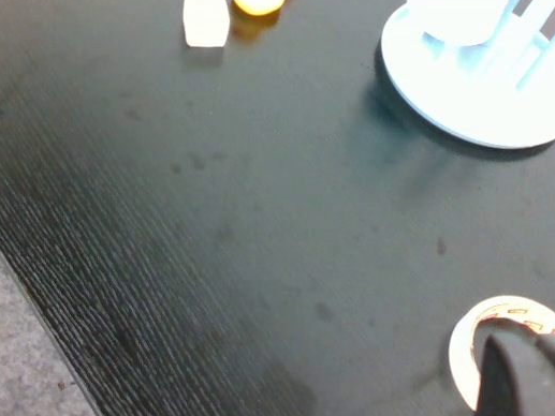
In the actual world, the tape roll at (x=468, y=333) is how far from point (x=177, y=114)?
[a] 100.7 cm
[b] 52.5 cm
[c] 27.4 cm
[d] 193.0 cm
[c]
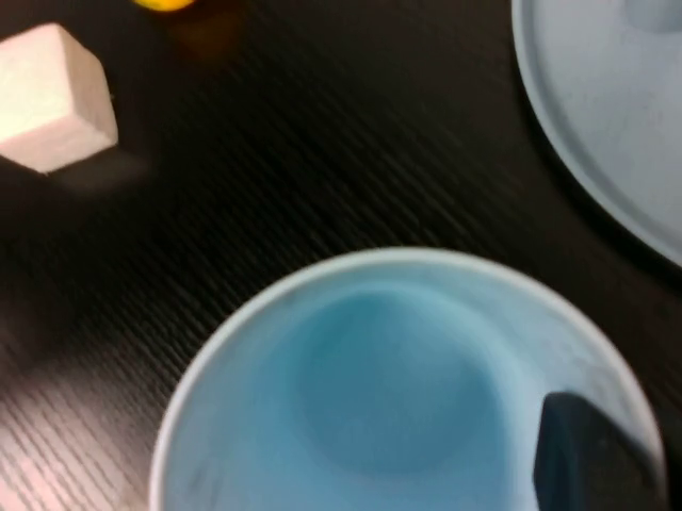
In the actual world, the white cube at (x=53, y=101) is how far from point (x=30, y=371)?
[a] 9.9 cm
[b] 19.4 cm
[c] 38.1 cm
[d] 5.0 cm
[a]
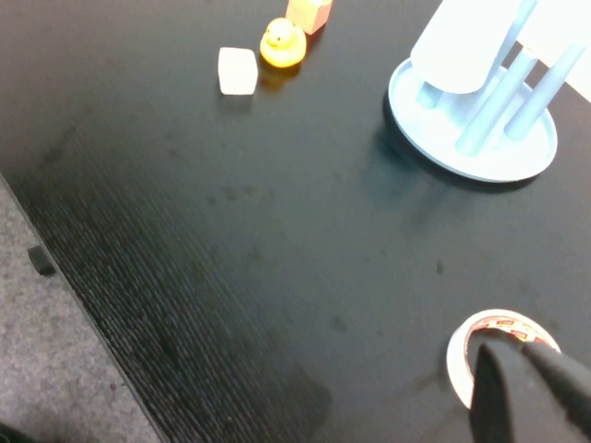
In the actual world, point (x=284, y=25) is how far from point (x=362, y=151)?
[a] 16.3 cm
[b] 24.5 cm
[a]
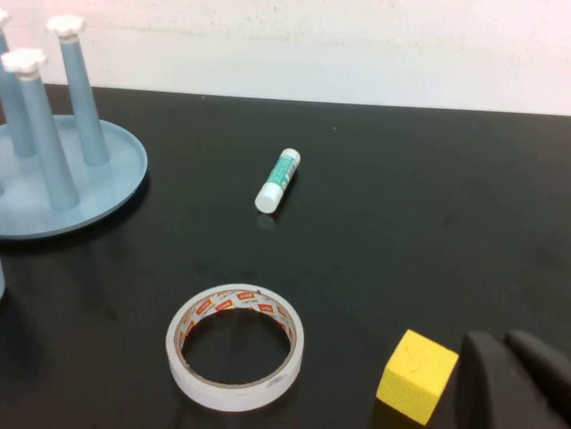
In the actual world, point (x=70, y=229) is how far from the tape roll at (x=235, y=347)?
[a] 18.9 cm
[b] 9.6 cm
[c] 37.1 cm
[a]
